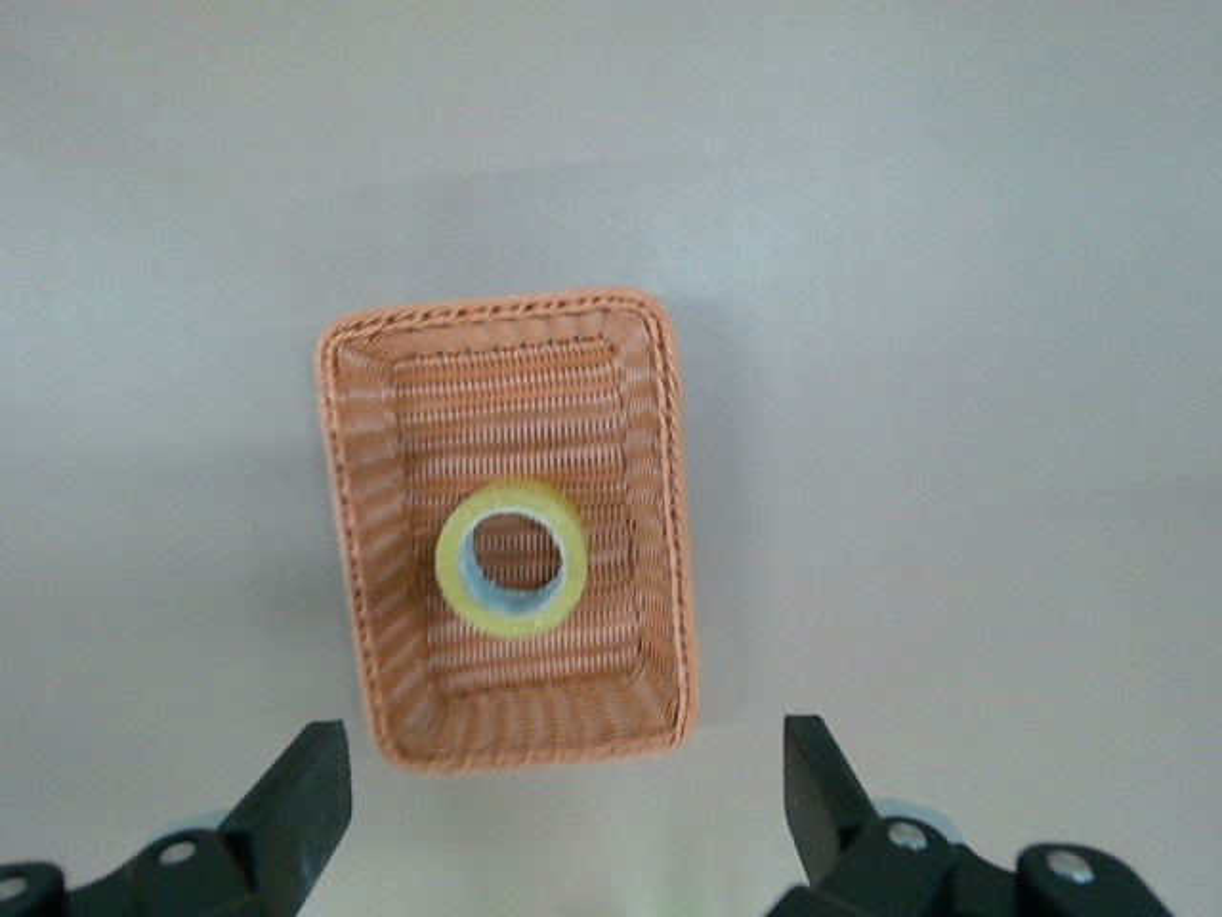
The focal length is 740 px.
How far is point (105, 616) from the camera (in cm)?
59.2
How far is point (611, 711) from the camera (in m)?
0.58
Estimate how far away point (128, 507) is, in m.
0.58
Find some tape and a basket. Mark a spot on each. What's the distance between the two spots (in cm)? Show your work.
Tape: at (489, 606), depth ~ 55.5 cm
Basket: at (447, 400), depth ~ 56.5 cm
Gap in the image plane ~ 15.9 cm
Depth gap = 56.5 - 55.5 = 1.0 cm
Total distance = sqrt(gap in the image plane**2 + depth gap**2) = sqrt(15.9**2 + 1.0**2) = 15.9 cm
